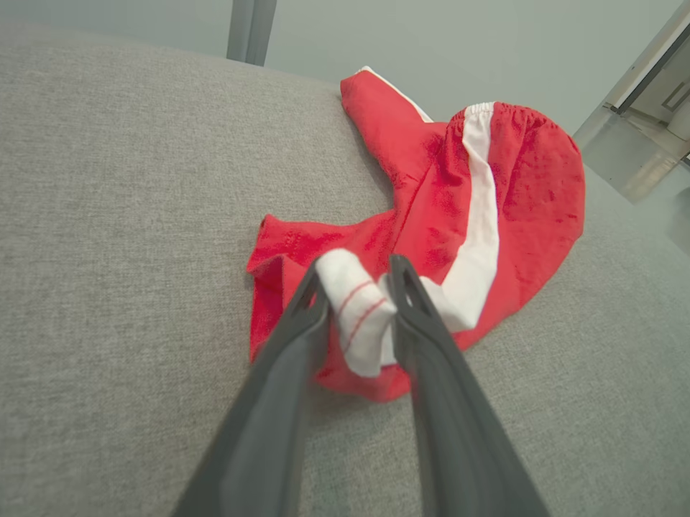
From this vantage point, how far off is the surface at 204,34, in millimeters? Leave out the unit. 517
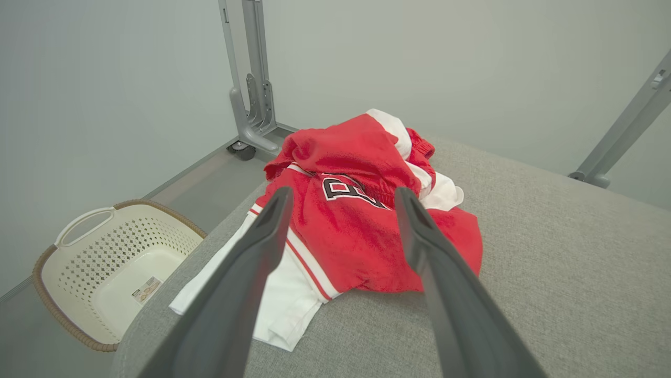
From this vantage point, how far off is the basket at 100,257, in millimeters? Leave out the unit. 494
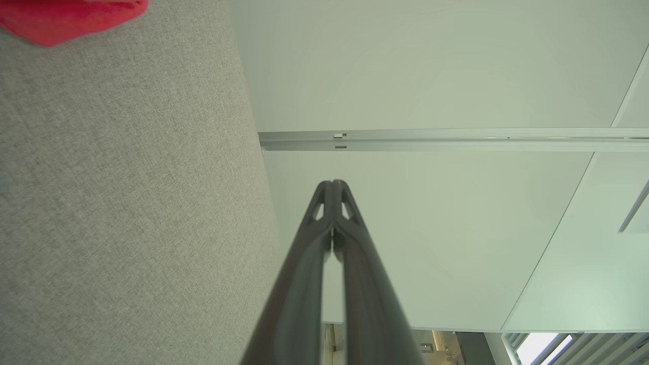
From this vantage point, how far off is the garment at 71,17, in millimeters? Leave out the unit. 109
